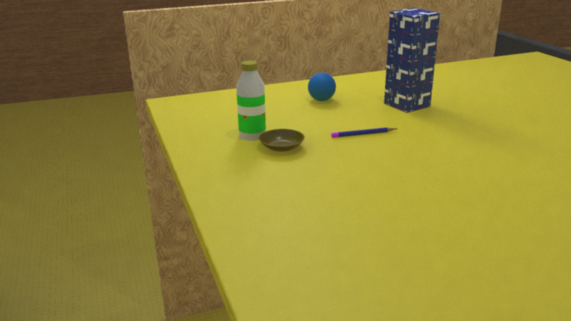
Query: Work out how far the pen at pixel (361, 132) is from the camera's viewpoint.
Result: Approx. 1.09 m.
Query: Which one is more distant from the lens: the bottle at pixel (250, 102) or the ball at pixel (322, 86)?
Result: The ball.
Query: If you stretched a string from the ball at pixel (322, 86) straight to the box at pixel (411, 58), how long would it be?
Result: Approx. 0.21 m.
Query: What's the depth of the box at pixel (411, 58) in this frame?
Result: Approx. 1.15 m.
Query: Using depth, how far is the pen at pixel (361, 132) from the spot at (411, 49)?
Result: Approx. 0.22 m.
